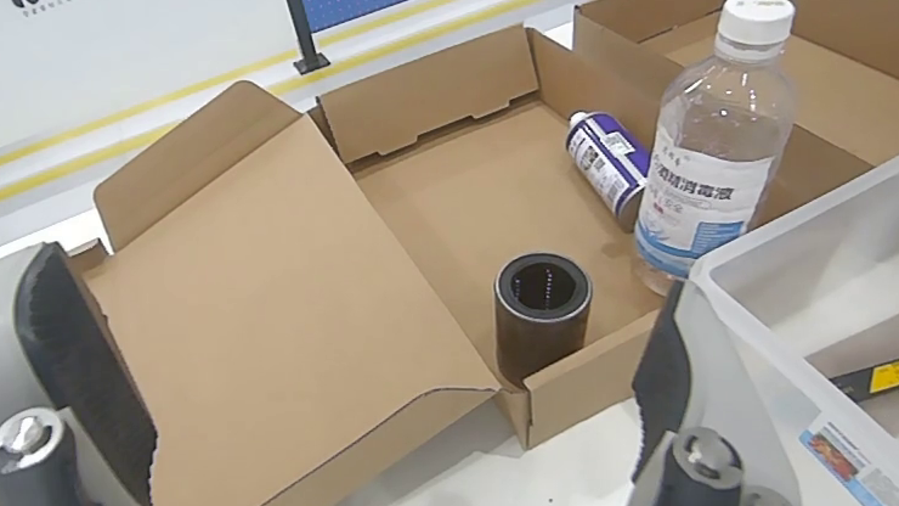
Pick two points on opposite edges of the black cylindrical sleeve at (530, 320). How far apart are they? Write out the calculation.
Real size: about 4.8 cm
Endpoints: (495, 320), (588, 320)
Apparent size = 588 - 495 = 93 px
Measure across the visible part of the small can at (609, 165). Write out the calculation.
Real size: about 4.3 cm
Endpoints: (589, 182), (638, 144)
Apparent size = sqrt((638 - 589)^2 + (182 - 144)^2) = 62 px
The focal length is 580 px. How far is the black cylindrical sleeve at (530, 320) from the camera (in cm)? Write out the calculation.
Distance = focal length * real size / apparent size = 580 * 4.8 / 93 = 29.9 cm
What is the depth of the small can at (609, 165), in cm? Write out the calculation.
Distance = focal length * real size / apparent size = 580 * 4.3 / 62 = 40.2 cm
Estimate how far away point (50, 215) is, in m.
2.069
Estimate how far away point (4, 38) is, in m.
2.063
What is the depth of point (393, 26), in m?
2.569
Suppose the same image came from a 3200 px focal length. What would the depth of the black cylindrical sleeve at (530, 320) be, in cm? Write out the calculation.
Distance = focal length * real size / apparent size = 3200 * 4.8 / 93 = 165.2 cm
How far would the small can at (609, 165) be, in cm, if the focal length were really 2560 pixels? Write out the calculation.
Distance = focal length * real size / apparent size = 2560 * 4.3 / 62 = 177.5 cm
